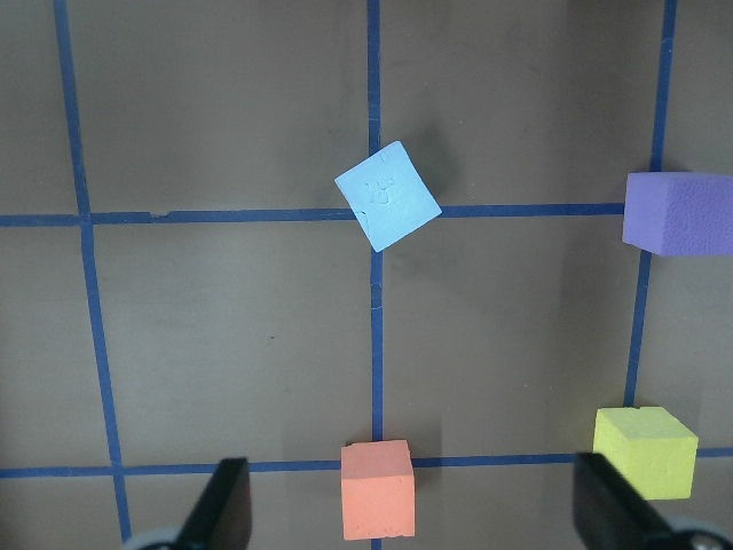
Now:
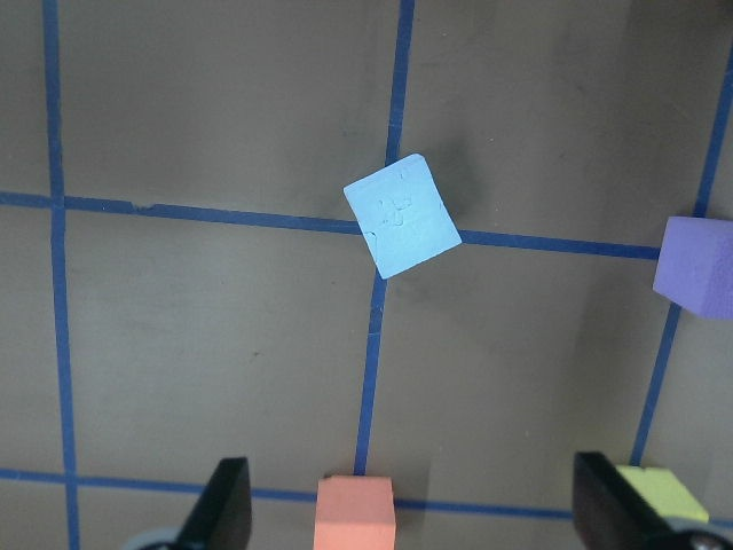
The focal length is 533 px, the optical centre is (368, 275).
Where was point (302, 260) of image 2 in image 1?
[305, 248]
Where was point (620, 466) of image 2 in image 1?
[615, 408]
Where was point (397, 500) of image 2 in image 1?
[415, 459]
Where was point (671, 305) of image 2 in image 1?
[641, 253]
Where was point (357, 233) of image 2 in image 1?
[351, 218]
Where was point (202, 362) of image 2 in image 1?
[225, 350]
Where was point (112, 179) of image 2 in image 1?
[131, 193]
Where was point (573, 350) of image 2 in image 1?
[557, 304]
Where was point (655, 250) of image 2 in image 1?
[620, 205]
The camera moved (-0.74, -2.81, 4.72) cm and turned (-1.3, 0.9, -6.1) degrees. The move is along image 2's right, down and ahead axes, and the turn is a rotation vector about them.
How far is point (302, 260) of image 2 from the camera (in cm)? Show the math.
In image 1: (305, 248)
Lens distortion: small
With the camera's turn undone = (305, 248) rotated by (1.3, -0.9, 6.1) degrees = (300, 229)
Parallax in y = 229 - 260 = -31 px
Pixels from centre = 229 - 275 = -46 px
Depth = (focal length * move down - pixels from centre * move ahead) / parallax = (533 * (-2.81) - (-46) * 4.72) / (-31) = (-1497.73 - (-217.12)) / (-31) = -1280.61 / (-31) = 41.3 cm
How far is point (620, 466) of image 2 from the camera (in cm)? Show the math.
In image 1: (615, 408)
Lens distortion: small
With the camera's turn undone = (615, 408) rotated by (1.3, -0.9, 6.1) degrees = (589, 419)
Parallax in y = 419 - 466 = -47 px
Pixels from centre = 419 - 275 = 144 px
Depth = (focal length * move down - pixels from centre * move ahead) / parallax = (533 * (-2.81) - 144 * 4.72) / (-47) = (-1497.73 - 679.68) / (-47) = -2177.41 / (-47) = 46.3 cm
